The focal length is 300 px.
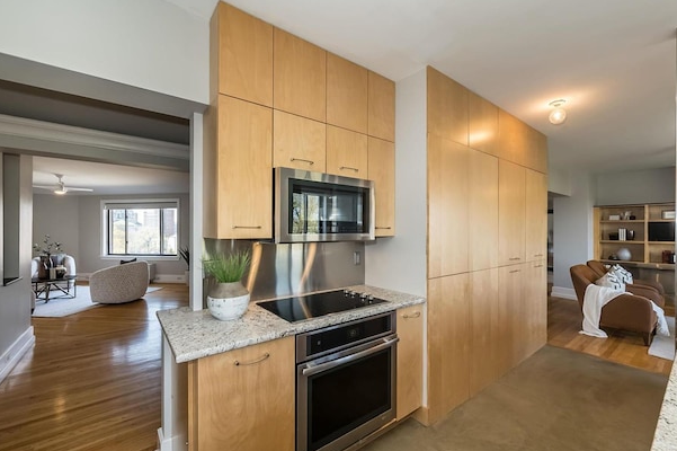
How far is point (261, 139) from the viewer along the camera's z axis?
1745mm

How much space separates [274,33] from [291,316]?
167 cm

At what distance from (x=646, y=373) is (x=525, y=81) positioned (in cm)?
310

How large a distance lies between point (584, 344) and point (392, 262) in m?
3.16

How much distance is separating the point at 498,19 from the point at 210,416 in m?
2.51

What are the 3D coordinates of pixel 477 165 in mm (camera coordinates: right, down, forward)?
(1195, -520, 2610)

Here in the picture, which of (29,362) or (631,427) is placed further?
(29,362)

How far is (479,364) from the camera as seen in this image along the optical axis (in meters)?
2.59

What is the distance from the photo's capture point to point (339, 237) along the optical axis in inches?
79.8

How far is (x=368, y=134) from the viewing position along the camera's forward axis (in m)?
2.27

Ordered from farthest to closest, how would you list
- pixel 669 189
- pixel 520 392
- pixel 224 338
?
1. pixel 669 189
2. pixel 520 392
3. pixel 224 338

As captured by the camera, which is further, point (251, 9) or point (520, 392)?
point (520, 392)

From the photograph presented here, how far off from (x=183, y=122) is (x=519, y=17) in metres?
2.63

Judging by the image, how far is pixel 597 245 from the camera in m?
6.38

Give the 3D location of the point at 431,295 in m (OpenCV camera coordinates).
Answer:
(0.68, 0.51, 2.20)

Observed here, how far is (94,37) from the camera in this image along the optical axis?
4.69 ft

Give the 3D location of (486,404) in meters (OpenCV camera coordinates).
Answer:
(1.19, 1.45, 2.43)

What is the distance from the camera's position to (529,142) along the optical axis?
3346mm

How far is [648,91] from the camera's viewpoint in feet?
8.41

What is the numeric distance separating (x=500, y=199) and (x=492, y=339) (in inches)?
51.3

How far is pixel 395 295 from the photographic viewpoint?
225 cm

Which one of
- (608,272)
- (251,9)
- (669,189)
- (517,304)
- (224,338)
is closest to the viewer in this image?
(224,338)
